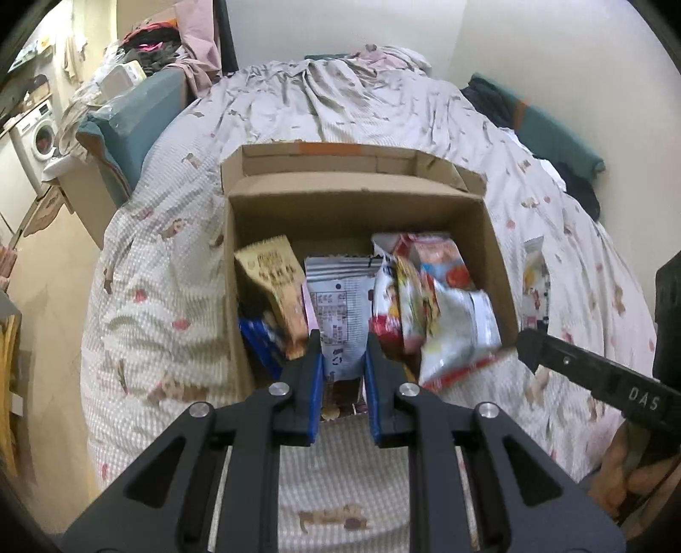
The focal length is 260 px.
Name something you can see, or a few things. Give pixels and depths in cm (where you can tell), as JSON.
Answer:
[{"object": "brown packet", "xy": [336, 397]}, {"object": "bed", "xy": [161, 264], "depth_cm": 31.5}, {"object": "open cardboard box", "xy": [485, 248], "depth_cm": 28.0}]

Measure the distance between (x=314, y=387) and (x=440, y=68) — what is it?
6.330 ft

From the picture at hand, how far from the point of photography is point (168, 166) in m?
0.390

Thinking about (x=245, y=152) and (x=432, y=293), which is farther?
(x=245, y=152)

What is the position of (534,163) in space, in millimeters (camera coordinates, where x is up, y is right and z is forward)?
(362, 634, 637)

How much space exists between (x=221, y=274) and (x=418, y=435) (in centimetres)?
30.2

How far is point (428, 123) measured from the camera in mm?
697

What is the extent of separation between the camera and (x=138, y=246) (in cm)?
32.3

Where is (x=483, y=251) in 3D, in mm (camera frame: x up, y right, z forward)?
(26, 171, 285)

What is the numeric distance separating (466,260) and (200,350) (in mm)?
342

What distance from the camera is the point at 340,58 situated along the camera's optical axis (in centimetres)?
110.7

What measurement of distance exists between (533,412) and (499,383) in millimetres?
71

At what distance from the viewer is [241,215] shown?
22.8 centimetres

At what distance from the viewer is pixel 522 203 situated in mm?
504

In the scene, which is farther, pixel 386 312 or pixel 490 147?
pixel 490 147

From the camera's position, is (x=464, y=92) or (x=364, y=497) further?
(x=464, y=92)

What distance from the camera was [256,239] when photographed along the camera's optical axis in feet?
0.909

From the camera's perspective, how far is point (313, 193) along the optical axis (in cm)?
22.5
